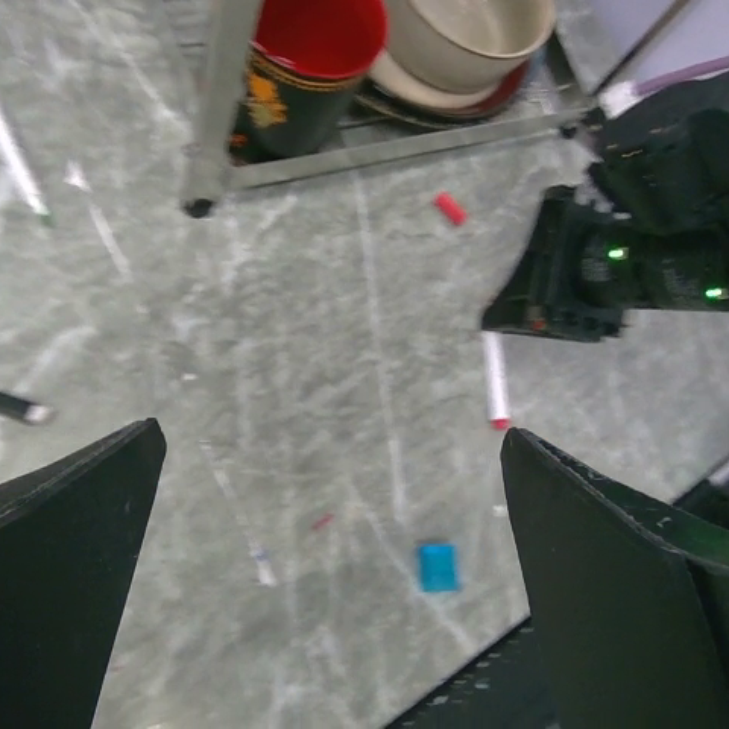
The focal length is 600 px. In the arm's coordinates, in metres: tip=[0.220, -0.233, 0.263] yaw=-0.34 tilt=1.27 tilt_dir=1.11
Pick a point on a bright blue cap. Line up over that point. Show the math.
Bright blue cap: at (436, 567)
Where the gripper would land: (199, 529)
Gap right in the picture: about 0.158 m
Gap up in the picture: about -0.019 m
Picture right, in the arm's axes = (cos(yaw), sin(yaw)) = (cos(-0.34), sin(-0.34)) = (0.943, -0.333)
Picture up, in the arm's axes = (-sin(yaw), cos(yaw)) = (0.333, 0.943)
Move = gap right * picture right + gap up * picture up = 0.158 * (0.943, -0.333) + (-0.019) * (0.333, 0.943) = (0.143, -0.071) m
Target = tip + move = (0.220, -0.233) + (0.143, -0.071) = (0.363, -0.304) m
Distance to move = sqrt(0.143^2 + (-0.071)^2) = 0.160 m
Already lined up (within 0.02 m)? 0.160 >= 0.02, so no
